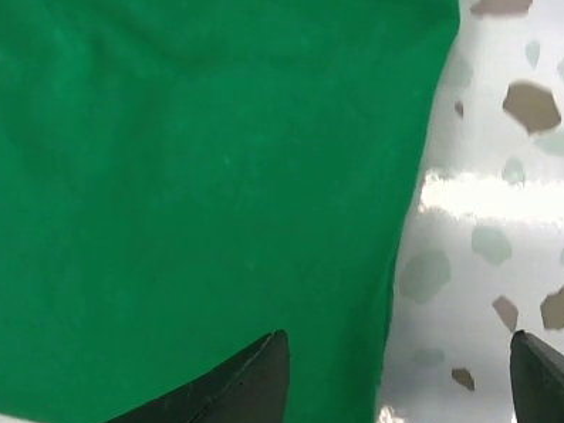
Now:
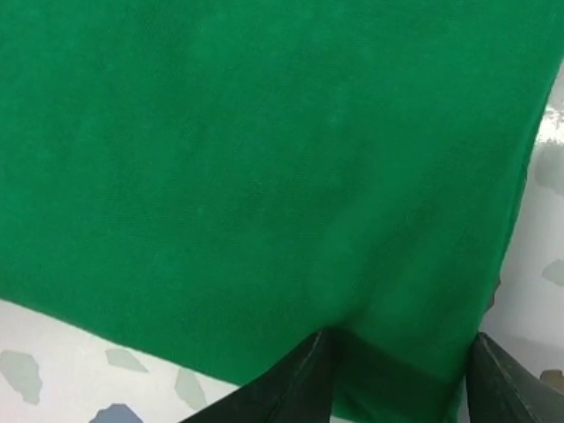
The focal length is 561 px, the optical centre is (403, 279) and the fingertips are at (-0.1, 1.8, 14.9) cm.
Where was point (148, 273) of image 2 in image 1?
[115, 382]
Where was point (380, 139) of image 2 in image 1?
[287, 275]
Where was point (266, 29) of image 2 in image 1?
[200, 203]
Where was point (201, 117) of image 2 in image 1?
[152, 268]
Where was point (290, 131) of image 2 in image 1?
[221, 272]
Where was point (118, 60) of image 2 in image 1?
[90, 231]
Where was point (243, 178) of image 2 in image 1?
[184, 310]
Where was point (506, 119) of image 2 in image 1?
[374, 252]
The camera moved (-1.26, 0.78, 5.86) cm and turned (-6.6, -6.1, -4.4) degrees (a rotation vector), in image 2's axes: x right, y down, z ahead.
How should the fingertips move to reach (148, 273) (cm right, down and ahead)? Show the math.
In image 1: (115, 382)
Lens distortion: small
Without the rotation = (115, 382) rotated by (6.6, 6.1, 4.4) degrees = (186, 294)
Parallax in x = 186 - 148 = 38 px
Pixels from centre = 186 - 403 = -217 px
Depth = (focal length * move right - pixels from centre * move ahead) / parallax = (561 * (-1.26) - (-217) * 5.86) / 38 = (-706.86 - (-1271.62)) / 38 = 564.76 / 38 = 14.9 cm
Right of the camera = (x - centre x) * depth / focal length = (148 - 403) * 14.9 / 561 = -6.8 cm
Down from the camera = (y - centre y) * depth / focal length = (273 - 279) * 14.9 / 561 = -0.2 cm
From the fingertips = (right, down, depth) - fingertips = (-6.8, -0.2, 14.9) - (-0.1, 1.8, 14.9) = (-6.7, -2.0, 0.0) cm
Would closing now pinch that exact spot? no
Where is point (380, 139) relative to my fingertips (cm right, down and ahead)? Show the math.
In image 1: (287, 275)
Lens distortion: small
Without the rotation = (287, 275) rotated by (6.6, 6.1, 4.4) degrees = (351, 204)
Parallax in y = 204 - 139 = 65 px
Pixels from centre = 204 - 279 = -75 px
Depth = (focal length * move down - pixels from centre * move ahead) / parallax = (561 * 0.78 - (-75) * 5.86) / 65 = (437.58 - (-439.5)) / 65 = 877.08 / 65 = 13.5 cm
Right of the camera = (x - centre x) * depth / focal length = (380 - 403) * 13.5 / 561 = -0.6 cm
Down from the camera = (y - centre y) * depth / focal length = (139 - 279) * 13.5 / 561 = -3.4 cm
From the fingertips = (right, down, depth) - fingertips = (-0.6, -3.4, 13.5) - (-0.1, 1.8, 14.9) = (-0.5, -5.2, -1.4) cm
Would closing now pinch that exact spot? no
